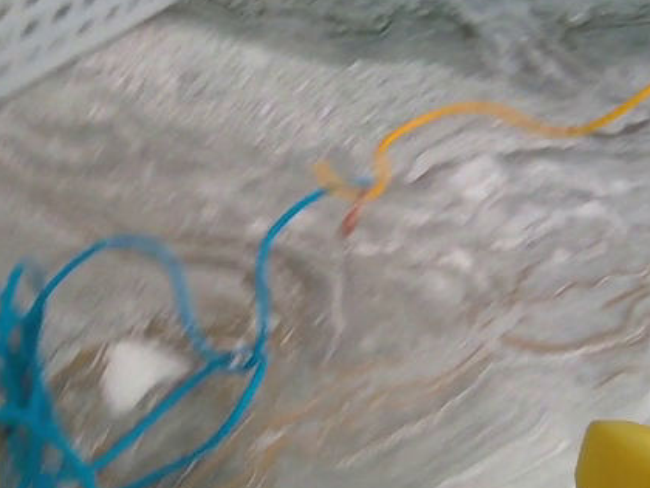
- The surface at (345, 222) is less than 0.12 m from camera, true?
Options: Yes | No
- No
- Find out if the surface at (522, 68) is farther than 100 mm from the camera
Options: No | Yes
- Yes
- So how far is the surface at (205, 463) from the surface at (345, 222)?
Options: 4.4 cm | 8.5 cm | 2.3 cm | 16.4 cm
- 8.5 cm
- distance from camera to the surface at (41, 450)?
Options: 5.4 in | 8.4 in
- 5.4 in
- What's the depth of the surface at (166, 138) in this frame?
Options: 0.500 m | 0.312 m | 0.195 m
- 0.195 m
